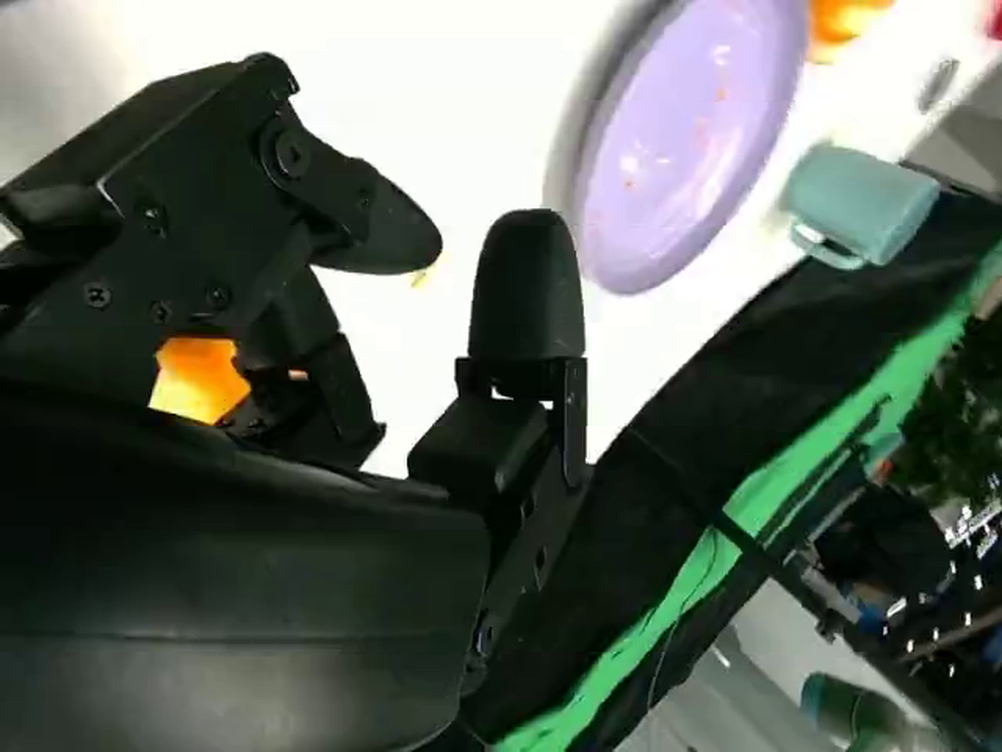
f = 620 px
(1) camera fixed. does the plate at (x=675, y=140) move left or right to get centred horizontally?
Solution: left
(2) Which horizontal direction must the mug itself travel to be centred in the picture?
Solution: left
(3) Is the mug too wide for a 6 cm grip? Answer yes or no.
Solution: yes
